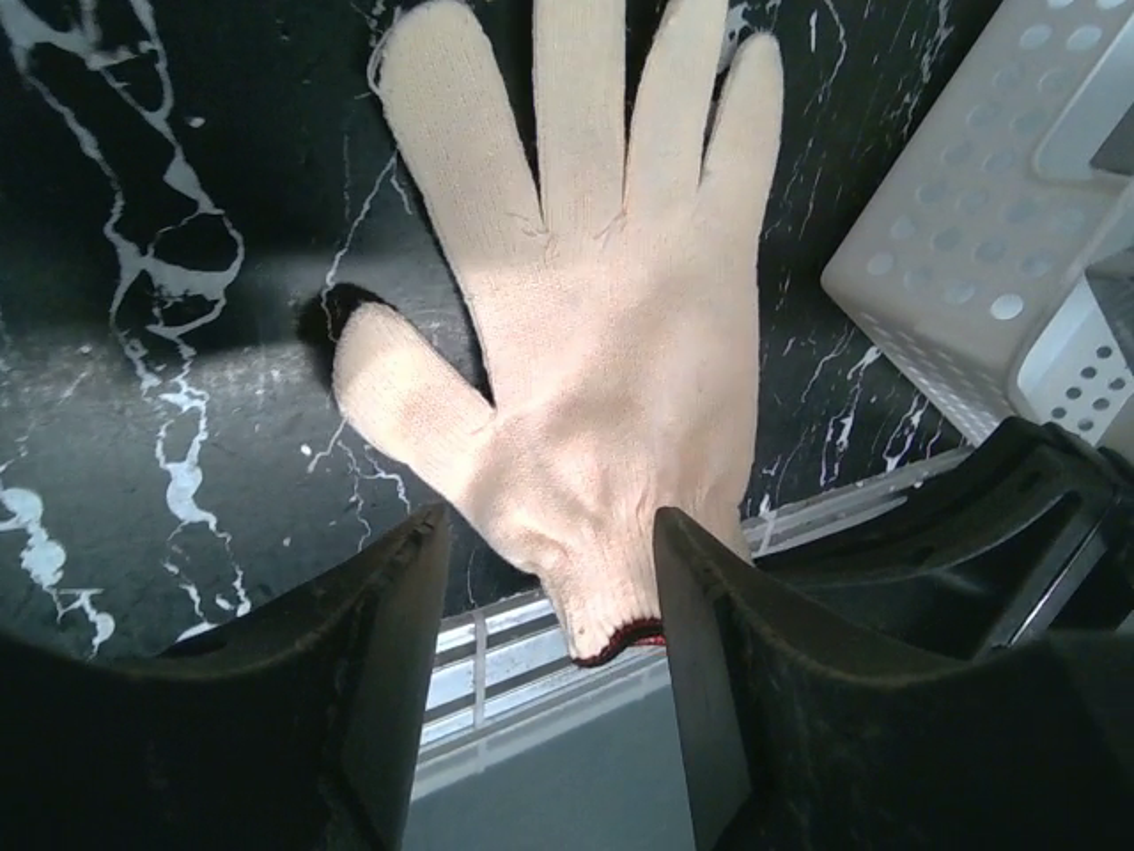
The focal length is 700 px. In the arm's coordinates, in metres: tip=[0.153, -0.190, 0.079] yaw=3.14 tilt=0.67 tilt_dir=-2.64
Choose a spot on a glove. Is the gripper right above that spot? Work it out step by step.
Glove: pixel (605, 355)
Where the gripper would land: (424, 399)
Gap right in the picture ≈ 0.059 m
Gap up in the picture ≈ -0.001 m
Picture right, in the arm's axes = (cos(yaw), sin(yaw)) = (cos(3.14), sin(3.14)) = (-1.000, 0.002)
Picture up, in the arm's axes = (-sin(yaw), cos(yaw)) = (-0.002, -1.000)
Move = gap right × picture right + gap up × picture up = 0.059 × (-1.000, 0.002) + (-0.001) × (-0.002, -1.000) = (-0.059, 0.001) m
New position = tip + move = (0.153, -0.190) + (-0.059, 0.001) = (0.094, -0.189) m
Distance to move = √((-0.059)² + 0.001²) = 0.059 m
Lined up (within 0.02 m)? 0.059 ≥ 0.02, so no
